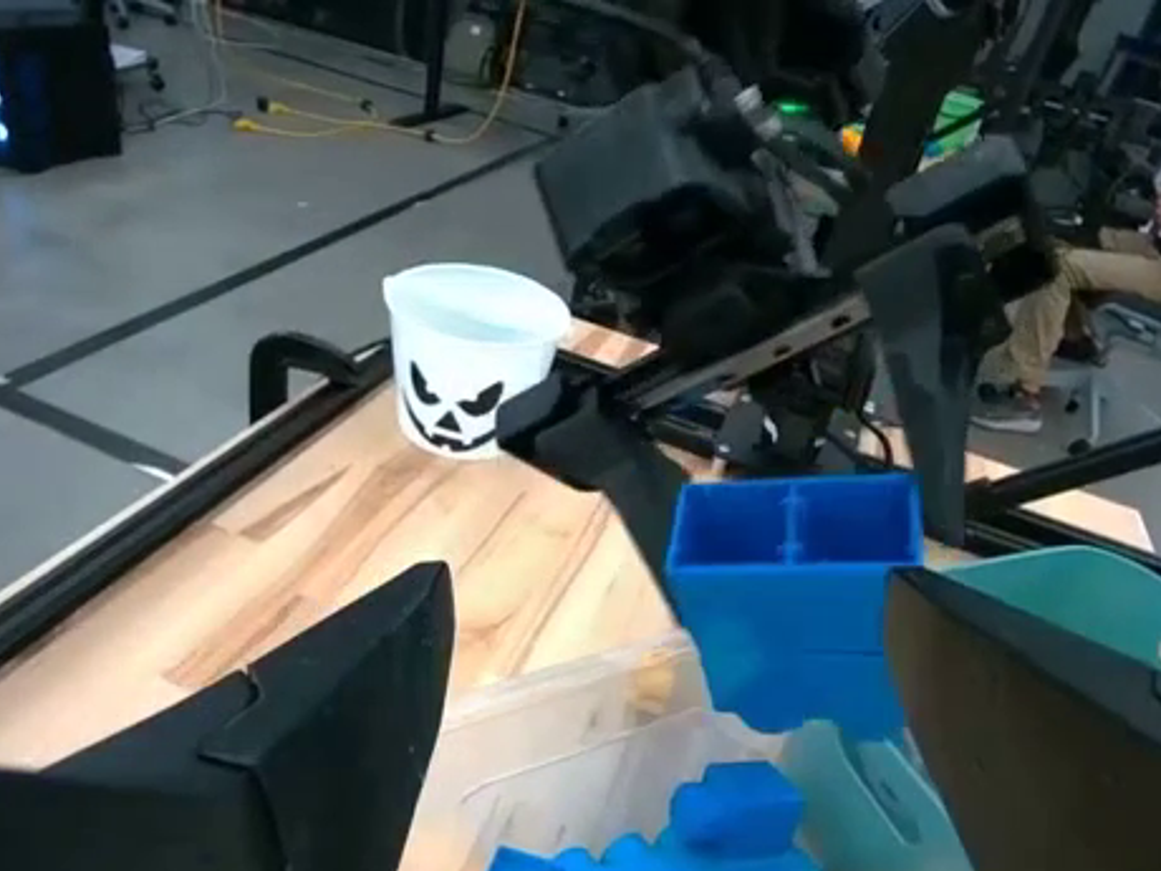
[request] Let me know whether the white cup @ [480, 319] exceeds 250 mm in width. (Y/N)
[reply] N
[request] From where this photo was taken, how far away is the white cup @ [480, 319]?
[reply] 70.2 cm
